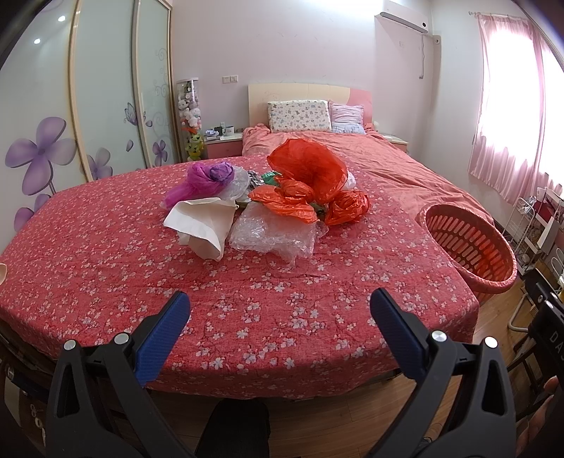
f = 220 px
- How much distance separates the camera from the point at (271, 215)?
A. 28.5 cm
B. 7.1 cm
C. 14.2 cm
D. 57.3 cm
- A. 28.5 cm
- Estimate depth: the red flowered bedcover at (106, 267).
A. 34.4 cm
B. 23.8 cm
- B. 23.8 cm
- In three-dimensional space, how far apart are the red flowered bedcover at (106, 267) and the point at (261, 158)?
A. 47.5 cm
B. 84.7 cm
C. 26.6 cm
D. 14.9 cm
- A. 47.5 cm
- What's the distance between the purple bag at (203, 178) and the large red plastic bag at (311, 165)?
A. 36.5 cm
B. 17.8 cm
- B. 17.8 cm
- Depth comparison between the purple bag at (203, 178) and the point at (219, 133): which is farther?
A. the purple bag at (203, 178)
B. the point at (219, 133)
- B. the point at (219, 133)
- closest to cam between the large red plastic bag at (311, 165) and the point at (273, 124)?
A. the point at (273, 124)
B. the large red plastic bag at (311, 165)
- B. the large red plastic bag at (311, 165)
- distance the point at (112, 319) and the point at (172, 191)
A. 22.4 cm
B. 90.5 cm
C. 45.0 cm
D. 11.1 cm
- A. 22.4 cm
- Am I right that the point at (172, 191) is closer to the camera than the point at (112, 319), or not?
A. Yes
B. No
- B. No
